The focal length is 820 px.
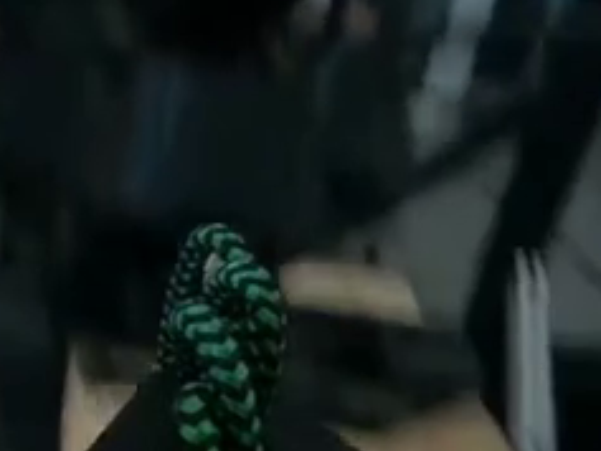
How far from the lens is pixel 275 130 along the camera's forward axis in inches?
7.28

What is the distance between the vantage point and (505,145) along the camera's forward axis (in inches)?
25.28

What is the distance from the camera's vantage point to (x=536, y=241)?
657 millimetres

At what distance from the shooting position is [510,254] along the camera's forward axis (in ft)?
2.18

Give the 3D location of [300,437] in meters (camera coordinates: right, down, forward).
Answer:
(0.000, 0.022, 0.086)

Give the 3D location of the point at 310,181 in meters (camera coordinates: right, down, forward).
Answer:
(0.001, -0.010, 0.186)

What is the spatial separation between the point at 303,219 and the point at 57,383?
0.244 feet

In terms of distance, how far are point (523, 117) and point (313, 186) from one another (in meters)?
0.47

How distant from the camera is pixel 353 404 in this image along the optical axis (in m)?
0.24

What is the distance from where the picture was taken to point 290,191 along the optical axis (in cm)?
18.4

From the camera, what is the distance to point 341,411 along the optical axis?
0.25 metres

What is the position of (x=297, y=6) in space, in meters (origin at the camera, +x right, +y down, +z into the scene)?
(-0.002, -0.057, 0.224)

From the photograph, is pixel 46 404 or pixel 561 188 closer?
pixel 46 404

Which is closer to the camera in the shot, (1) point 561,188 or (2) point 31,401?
(2) point 31,401

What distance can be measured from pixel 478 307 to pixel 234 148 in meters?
0.54

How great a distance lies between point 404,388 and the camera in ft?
0.78

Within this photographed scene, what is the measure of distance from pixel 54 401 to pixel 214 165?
0.238ft

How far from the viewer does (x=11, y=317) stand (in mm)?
198

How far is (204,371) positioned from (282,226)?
94 mm

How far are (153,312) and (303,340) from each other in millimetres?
47
